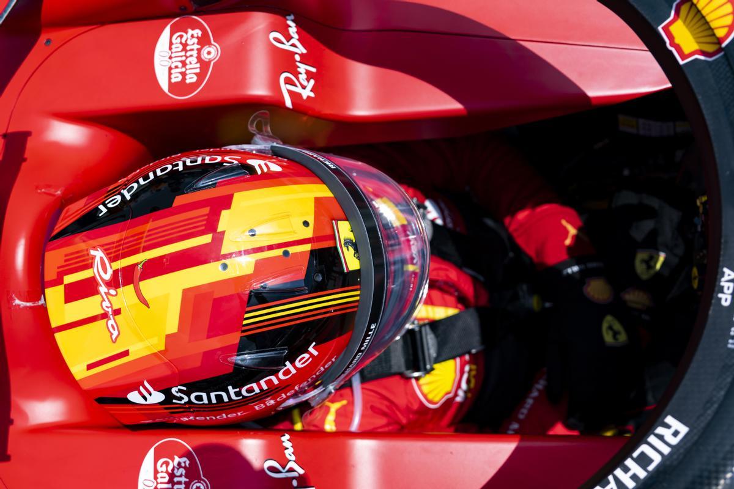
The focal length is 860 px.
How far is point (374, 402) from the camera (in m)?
0.877
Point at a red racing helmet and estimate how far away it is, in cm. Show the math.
Position in the image: (232, 282)
Endpoints: (52, 320), (426, 241)
Size in pixels = √((426 − 52)² + (320 − 241)²) = 382 px
Physical size ≈ 31.4 cm
Depth = focal length × physical size / size in pixels = 860 × 31.4 / 382 = 70.7 cm
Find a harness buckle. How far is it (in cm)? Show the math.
Position in the image: (418, 351)
Endpoints: (415, 323), (419, 378)
Size in pixels = √((419 − 415)² + (378 − 323)²) = 55 px
Physical size ≈ 5.6 cm
Depth = focal length × physical size / size in pixels = 860 × 5.6 / 55 = 87.6 cm
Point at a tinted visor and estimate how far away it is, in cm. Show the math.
Position in the image: (378, 255)
Endpoints: (360, 162), (382, 349)
Size in pixels = √((382 − 360)² + (349 − 162)²) = 188 px
Physical size ≈ 16.8 cm
Depth = focal length × physical size / size in pixels = 860 × 16.8 / 188 = 76.9 cm
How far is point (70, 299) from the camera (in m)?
0.705
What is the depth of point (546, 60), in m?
0.856
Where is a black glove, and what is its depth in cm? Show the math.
Position in the image: (589, 346)
Endpoints: (570, 260), (607, 425)
Size in pixels = √((607 − 570)² + (425 − 260)²) = 169 px
Physical size ≈ 18.3 cm
Depth = focal length × physical size / size in pixels = 860 × 18.3 / 169 = 93.1 cm
